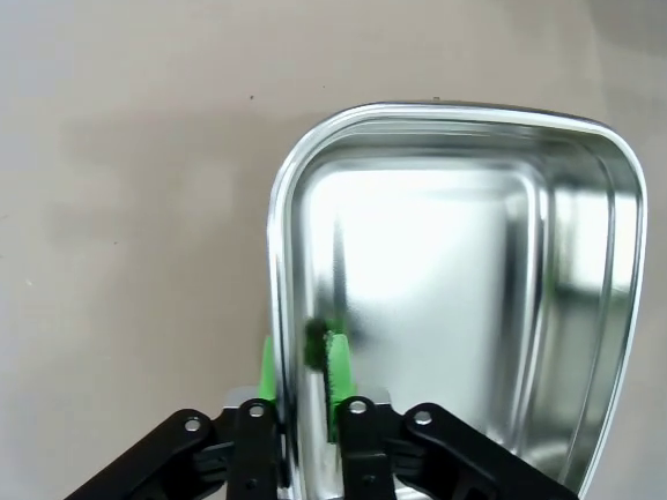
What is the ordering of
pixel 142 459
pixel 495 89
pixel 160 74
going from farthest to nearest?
pixel 495 89 > pixel 160 74 > pixel 142 459

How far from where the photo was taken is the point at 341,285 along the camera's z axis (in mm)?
156

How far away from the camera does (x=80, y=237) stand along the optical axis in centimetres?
14.3

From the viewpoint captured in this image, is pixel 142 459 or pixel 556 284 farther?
pixel 556 284

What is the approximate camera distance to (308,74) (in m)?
0.145

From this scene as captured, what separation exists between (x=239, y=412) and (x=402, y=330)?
79 mm

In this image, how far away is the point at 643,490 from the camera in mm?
239

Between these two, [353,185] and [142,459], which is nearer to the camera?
[142,459]

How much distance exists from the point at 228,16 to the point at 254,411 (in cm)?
13.5

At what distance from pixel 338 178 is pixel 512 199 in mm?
72

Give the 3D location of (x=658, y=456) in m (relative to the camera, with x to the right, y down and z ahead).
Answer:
(0.260, 0.163, 0.232)

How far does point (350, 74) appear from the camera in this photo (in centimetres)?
14.8

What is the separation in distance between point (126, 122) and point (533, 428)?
221 mm

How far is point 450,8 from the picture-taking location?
0.148 m

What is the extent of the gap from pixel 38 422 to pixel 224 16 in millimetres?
197

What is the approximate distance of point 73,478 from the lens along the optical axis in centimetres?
16.1

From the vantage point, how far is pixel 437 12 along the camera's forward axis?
0.484 feet

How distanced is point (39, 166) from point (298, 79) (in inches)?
4.22

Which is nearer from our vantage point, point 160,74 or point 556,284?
point 160,74

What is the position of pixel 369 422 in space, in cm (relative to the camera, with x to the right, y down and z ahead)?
(0.9, 4.5, 10.3)

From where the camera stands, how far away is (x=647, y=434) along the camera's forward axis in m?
0.221

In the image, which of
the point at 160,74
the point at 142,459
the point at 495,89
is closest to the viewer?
the point at 142,459

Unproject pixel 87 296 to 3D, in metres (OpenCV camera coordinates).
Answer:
(-0.098, 0.018, 0.147)
